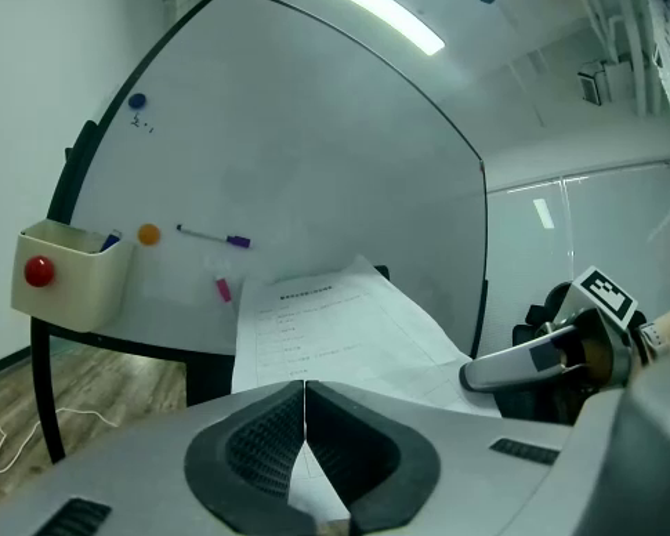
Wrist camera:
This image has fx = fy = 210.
Kindly provide the distance between the spot at pixel column 169, row 105 and the spot at pixel column 127, row 365. [centimetres] Round it. Spell it out. Answer: One hundred eighty-one centimetres.
Along the viewing direction, how far away is the spot at pixel column 397, row 271, in centimetres? Round it. Spell it out. Answer: Forty-nine centimetres.
What distance is there between the spot at pixel column 409, row 293 and the spot at pixel column 212, row 189, in centimetres? Round it. Spell it out. Answer: Forty-eight centimetres.
How do the spot at pixel column 212, row 189 and the spot at pixel column 328, row 152 compare, which is closer to the camera? Answer: The spot at pixel column 212, row 189.
